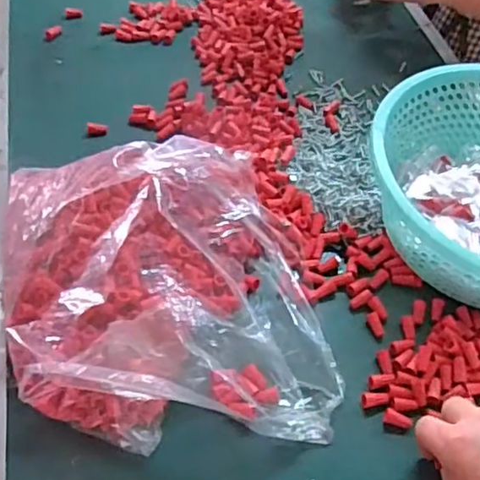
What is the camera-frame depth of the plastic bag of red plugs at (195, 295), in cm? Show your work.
Edge pixels: (8, 349), (332, 349)
True size across the line of sight ≈ 28.5 cm
Apparent size = 332 - 8 = 324 px
Focal length ≈ 610 px
Depth = focal length * true size / apparent size = 610 * 28.5 / 324 = 53.7 cm
